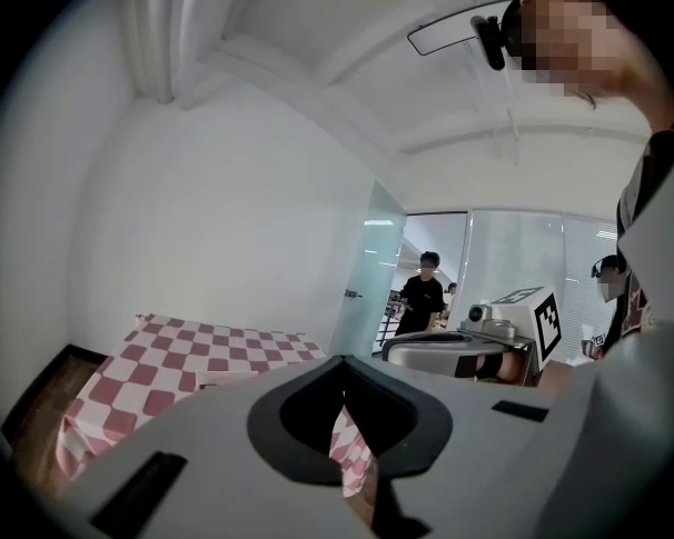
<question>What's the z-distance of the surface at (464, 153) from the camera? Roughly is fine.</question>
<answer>1.8 metres</answer>
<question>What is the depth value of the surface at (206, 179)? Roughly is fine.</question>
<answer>1.0 metres</answer>
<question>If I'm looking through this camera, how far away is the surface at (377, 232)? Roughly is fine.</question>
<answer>2.0 metres</answer>
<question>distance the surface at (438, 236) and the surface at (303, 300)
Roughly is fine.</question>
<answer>2.1 metres</answer>
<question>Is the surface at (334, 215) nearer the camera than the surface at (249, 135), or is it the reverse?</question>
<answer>the surface at (249, 135)</answer>
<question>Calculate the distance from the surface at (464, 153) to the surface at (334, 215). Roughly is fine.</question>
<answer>2.2 metres</answer>
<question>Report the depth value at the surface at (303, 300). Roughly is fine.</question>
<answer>1.6 metres</answer>
